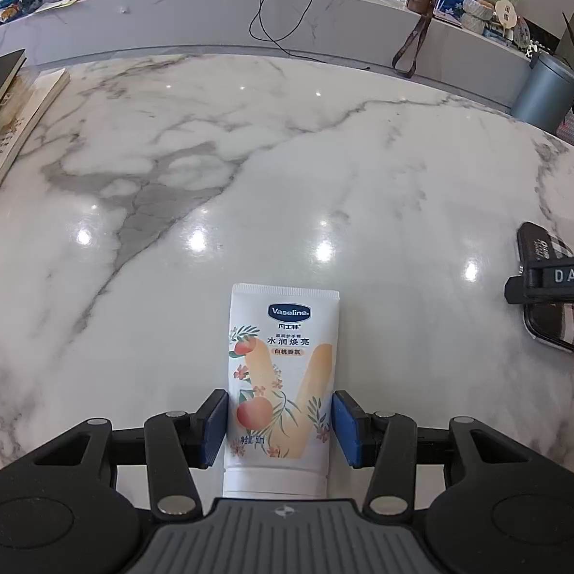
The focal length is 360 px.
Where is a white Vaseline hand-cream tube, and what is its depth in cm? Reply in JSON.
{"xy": [281, 378], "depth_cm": 14.3}
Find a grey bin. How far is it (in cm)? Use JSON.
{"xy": [546, 88], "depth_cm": 103.2}
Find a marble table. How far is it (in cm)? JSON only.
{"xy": [234, 185], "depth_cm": 23.9}
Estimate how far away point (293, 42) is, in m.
1.21
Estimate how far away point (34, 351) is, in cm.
16.7
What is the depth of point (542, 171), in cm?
32.4
